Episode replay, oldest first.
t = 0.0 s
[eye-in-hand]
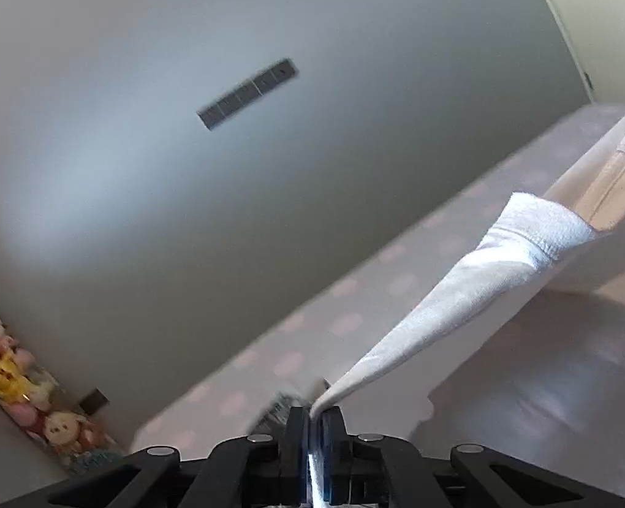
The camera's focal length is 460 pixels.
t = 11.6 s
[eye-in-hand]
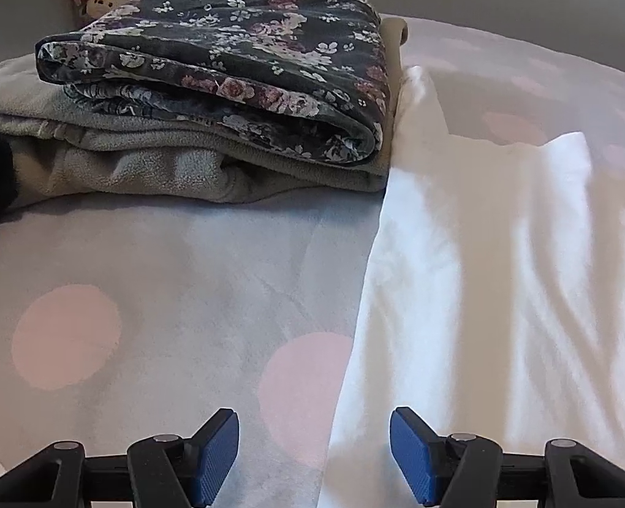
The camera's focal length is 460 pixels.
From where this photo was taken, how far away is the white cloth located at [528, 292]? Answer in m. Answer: 0.25 m
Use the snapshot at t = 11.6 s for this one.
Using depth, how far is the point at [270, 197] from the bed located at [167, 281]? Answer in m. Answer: 0.09 m
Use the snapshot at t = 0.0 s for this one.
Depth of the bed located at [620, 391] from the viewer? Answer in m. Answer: 0.45 m
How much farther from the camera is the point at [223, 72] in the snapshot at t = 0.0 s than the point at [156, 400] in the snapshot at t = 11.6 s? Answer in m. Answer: 1.48 m
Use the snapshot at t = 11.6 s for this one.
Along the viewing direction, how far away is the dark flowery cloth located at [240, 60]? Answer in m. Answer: 0.25 m
